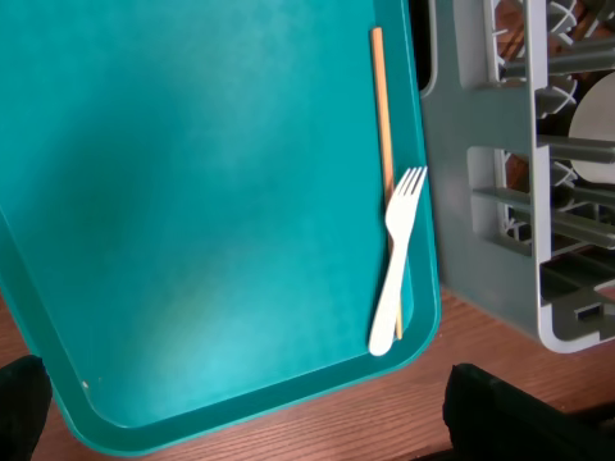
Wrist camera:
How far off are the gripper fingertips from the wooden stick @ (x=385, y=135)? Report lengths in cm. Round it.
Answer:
Something like 24 centimeters.
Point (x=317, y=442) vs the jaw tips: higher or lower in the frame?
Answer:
Point (x=317, y=442) is lower in the frame.
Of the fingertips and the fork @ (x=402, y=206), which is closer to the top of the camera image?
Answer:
The fork @ (x=402, y=206) is closer to the top edge than the fingertips.
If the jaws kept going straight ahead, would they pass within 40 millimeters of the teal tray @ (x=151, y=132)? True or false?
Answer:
False
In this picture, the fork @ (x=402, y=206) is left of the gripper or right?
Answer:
Right.
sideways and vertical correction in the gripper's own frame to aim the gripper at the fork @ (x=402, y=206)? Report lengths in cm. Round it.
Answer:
Go 11 centimeters right and 4 centimeters down.
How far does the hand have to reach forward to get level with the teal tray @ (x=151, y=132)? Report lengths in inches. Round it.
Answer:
Around 8 inches forward.
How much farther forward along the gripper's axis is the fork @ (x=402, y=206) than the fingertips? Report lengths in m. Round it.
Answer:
It's 0.21 meters.
